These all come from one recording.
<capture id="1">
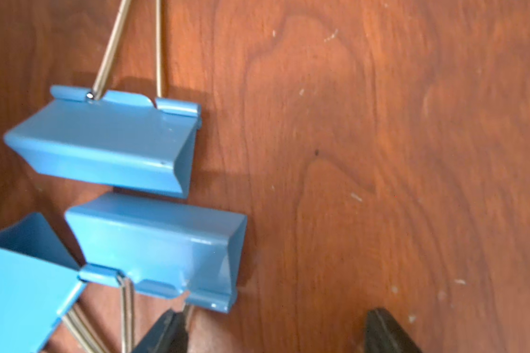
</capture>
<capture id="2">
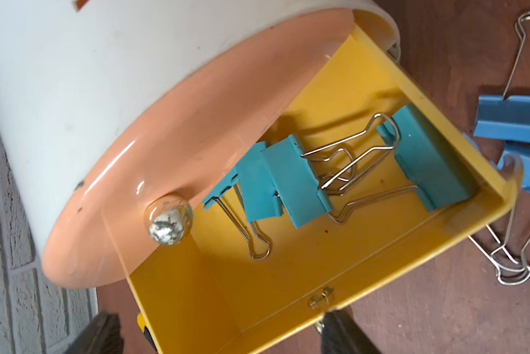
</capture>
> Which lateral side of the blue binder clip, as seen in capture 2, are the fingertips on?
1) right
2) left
2)
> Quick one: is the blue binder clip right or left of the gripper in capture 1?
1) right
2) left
2)
